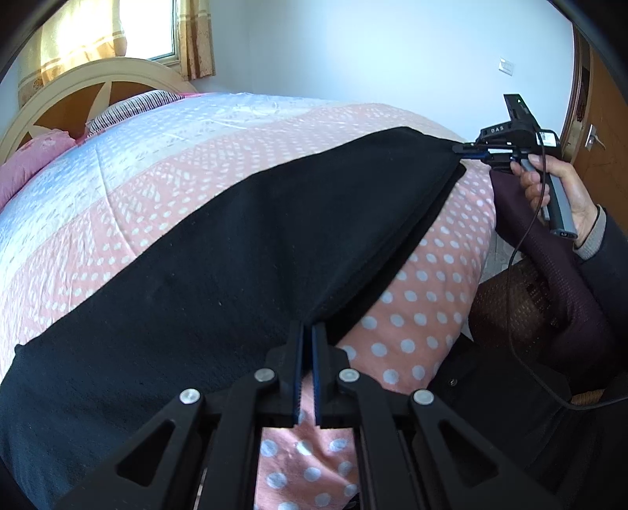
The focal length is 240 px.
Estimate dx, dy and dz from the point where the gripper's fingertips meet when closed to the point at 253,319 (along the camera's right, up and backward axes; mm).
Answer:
(-33, 3, -15)

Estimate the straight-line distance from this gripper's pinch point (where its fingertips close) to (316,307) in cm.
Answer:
2.1

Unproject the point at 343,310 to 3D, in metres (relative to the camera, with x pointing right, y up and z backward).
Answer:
(0.022, -0.025, -0.144)

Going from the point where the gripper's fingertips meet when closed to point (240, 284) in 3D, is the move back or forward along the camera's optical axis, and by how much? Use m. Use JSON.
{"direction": "forward", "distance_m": 0.030}

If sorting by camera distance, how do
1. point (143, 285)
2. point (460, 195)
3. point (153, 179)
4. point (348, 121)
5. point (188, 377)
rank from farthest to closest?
point (348, 121)
point (153, 179)
point (460, 195)
point (143, 285)
point (188, 377)

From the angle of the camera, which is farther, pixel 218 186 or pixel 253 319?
pixel 218 186

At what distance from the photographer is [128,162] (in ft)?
1.208

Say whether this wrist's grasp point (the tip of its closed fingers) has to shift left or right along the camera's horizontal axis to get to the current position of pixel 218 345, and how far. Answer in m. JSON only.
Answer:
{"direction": "left", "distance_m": 0.054}

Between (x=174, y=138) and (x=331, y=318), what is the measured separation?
553mm

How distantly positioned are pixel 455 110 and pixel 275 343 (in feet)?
4.631

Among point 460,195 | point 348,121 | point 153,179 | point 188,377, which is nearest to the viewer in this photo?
point 188,377

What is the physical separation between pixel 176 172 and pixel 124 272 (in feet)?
0.679

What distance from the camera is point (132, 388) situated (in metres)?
0.112

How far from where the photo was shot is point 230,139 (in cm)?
39.1

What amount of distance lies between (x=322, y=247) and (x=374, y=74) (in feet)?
5.030

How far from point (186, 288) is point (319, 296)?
96mm

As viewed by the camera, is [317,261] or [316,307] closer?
[316,307]

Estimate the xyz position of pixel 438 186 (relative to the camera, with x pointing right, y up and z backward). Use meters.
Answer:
(0.154, 0.095, -0.238)

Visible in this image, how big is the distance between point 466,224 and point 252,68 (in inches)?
94.85

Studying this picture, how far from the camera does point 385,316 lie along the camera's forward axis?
14.0 centimetres

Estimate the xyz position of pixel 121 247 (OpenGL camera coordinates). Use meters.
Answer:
(-0.199, 0.023, -0.202)

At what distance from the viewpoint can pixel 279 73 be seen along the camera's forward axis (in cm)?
151.7

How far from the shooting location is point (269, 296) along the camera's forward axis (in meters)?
0.155

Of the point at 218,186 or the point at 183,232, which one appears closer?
the point at 183,232

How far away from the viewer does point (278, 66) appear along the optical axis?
4.842 ft

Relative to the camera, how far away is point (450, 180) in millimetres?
260

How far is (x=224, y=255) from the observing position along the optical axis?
0.177m
